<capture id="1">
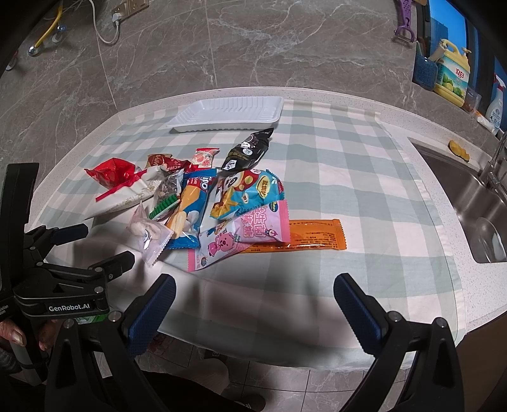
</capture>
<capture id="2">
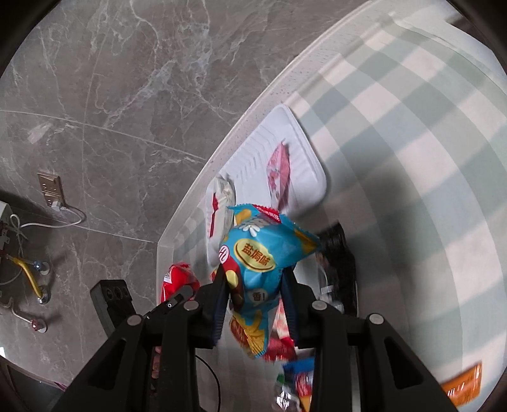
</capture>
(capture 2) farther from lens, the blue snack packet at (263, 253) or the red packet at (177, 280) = the red packet
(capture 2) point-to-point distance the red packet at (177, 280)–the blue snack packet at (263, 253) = 7.1 inches
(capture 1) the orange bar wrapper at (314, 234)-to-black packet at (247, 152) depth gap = 3.6 inches
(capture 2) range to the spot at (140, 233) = 24.4 inches
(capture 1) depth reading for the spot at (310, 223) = 8.6 inches
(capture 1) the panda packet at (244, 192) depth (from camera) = 8.3 inches
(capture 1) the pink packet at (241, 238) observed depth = 7.6 inches
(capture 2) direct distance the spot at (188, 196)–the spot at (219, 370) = 16.8 inches
